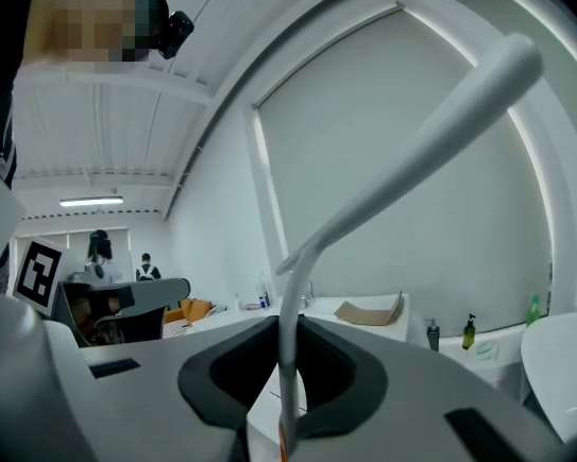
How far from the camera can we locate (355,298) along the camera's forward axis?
0.690 m

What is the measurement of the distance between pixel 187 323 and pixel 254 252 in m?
1.719

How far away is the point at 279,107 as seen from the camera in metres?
1.163

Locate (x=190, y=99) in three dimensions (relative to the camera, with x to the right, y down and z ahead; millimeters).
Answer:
(-939, -1271, 1149)

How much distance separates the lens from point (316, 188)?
3.303ft

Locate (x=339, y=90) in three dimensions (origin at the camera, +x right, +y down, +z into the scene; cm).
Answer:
(33.3, -91.9, 83.0)

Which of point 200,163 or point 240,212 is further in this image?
point 200,163

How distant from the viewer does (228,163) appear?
137.3cm

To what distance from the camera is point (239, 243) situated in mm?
1298

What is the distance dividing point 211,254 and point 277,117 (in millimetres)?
1525

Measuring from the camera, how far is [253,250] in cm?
117.7

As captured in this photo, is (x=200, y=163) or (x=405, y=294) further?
(x=200, y=163)

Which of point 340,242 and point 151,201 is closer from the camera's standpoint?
point 340,242

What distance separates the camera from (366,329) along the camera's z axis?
49.2 cm

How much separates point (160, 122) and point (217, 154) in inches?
36.02

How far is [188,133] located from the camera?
5.652ft

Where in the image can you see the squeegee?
[427, 140]

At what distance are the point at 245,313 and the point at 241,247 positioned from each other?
0.531 m
